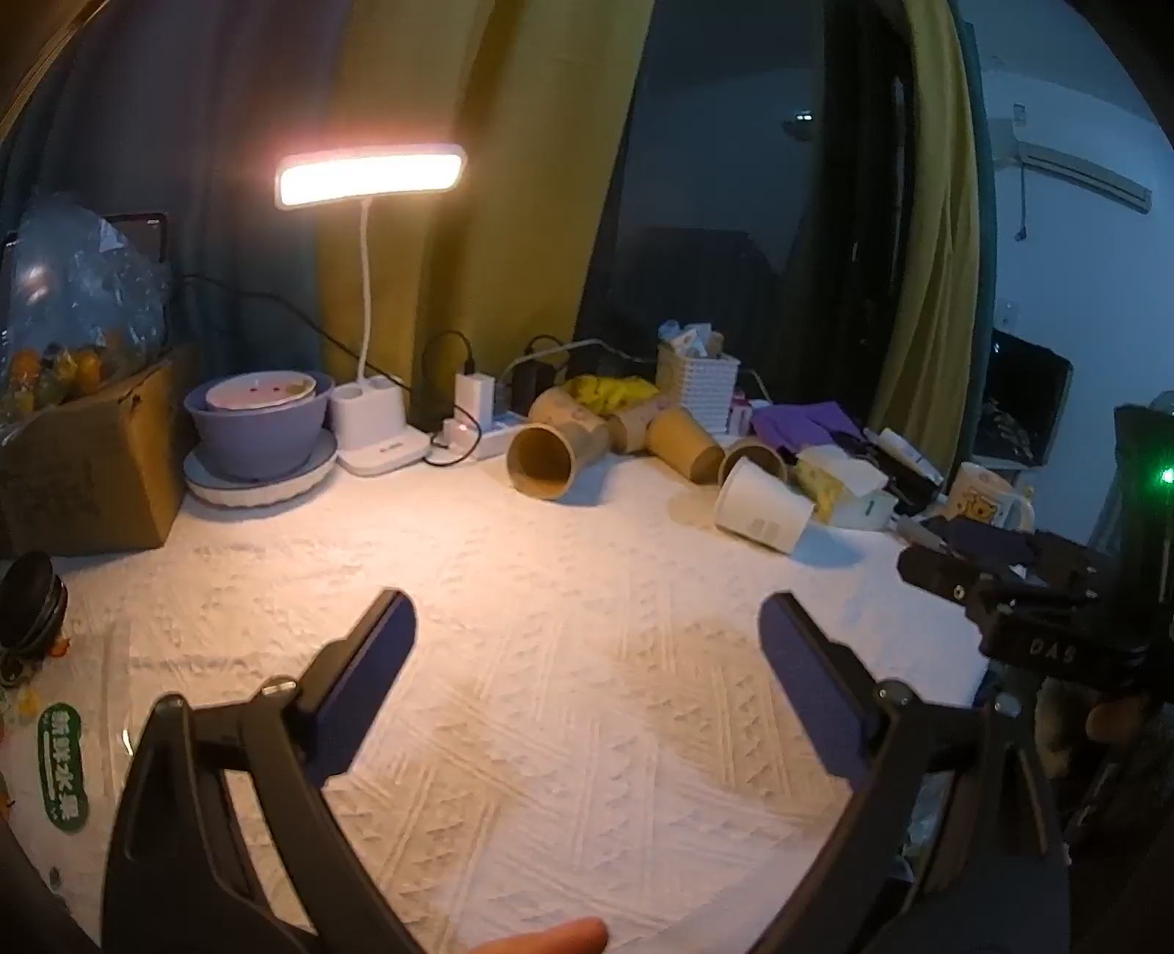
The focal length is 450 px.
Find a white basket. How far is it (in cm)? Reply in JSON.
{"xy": [698, 385], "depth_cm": 62.7}
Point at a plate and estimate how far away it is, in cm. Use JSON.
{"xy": [221, 492], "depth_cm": 30.3}
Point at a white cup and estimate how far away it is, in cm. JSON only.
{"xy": [756, 508], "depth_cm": 38.3}
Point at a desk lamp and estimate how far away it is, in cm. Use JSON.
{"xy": [376, 442], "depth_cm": 46.6}
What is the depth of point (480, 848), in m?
0.14
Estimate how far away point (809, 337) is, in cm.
112.7
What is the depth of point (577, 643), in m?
0.28
